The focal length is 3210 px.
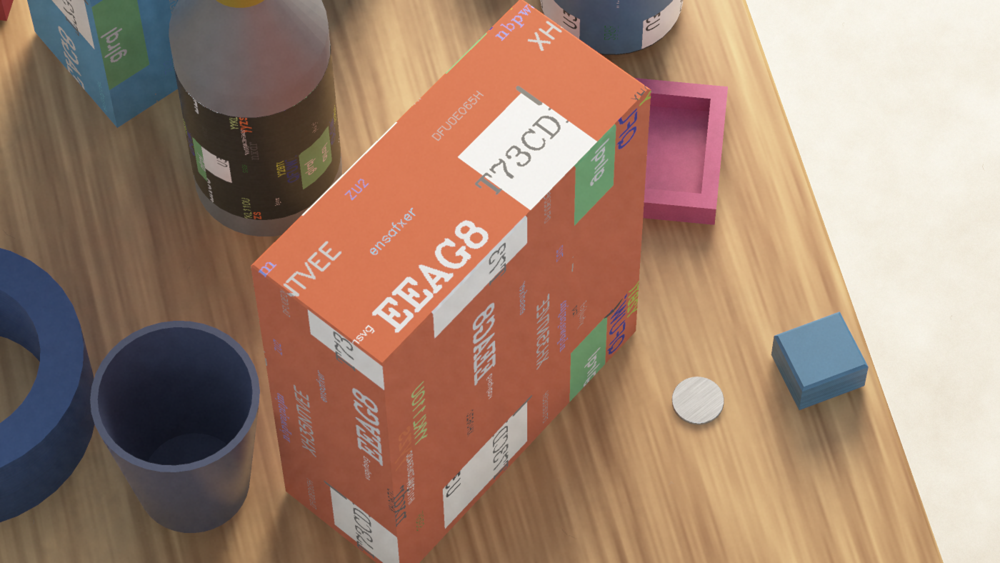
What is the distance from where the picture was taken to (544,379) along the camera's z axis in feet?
4.372

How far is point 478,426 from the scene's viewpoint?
1299 mm

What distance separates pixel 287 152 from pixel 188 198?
0.279ft

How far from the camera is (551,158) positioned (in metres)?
1.209

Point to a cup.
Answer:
(179,421)

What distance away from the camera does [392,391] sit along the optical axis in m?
1.192

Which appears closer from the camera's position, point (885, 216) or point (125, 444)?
point (125, 444)

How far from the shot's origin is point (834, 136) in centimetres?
226.4

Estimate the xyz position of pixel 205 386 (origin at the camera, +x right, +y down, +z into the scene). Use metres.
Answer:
(-0.123, 0.044, 1.340)

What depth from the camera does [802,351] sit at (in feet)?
4.491

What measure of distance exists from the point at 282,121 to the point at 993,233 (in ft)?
3.230

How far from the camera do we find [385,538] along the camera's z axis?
4.304ft

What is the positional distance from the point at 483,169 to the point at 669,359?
8.42 inches

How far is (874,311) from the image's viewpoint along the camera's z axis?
2197mm

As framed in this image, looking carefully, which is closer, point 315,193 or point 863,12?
point 315,193

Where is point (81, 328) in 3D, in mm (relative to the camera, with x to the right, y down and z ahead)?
(-176, 20, 1348)

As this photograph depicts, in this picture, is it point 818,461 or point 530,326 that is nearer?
point 530,326

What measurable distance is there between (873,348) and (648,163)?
77.8cm

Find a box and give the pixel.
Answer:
(456, 286)
